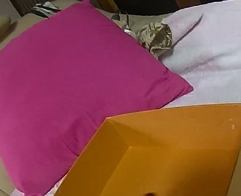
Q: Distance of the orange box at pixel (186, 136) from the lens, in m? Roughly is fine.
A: Somewhere near 0.25 m.
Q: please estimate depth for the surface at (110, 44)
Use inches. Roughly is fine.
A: About 17 in from the camera.
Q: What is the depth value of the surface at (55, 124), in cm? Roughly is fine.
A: 37 cm from the camera.
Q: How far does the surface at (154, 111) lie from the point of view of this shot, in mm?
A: Close to 258 mm.
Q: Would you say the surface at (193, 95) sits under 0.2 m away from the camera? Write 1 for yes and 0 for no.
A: 0
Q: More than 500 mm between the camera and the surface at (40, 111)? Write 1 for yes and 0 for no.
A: 0
